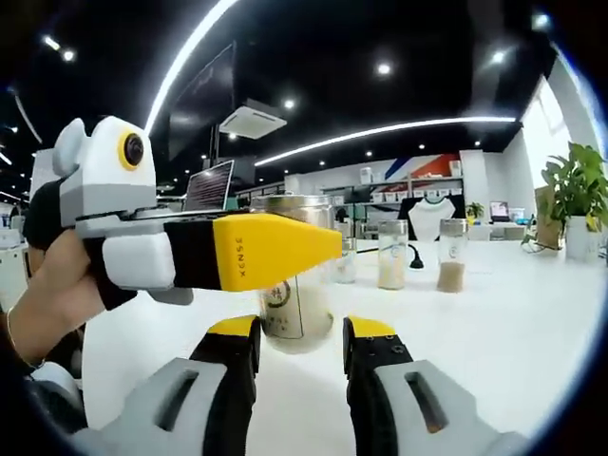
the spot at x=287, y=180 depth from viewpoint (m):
5.6
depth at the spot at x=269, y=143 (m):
4.6
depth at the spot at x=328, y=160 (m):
5.4
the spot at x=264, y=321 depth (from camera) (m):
0.1
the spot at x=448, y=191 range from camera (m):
3.7
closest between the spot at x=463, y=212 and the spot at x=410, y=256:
spot at x=410, y=256
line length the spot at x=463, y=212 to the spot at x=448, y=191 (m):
4.0
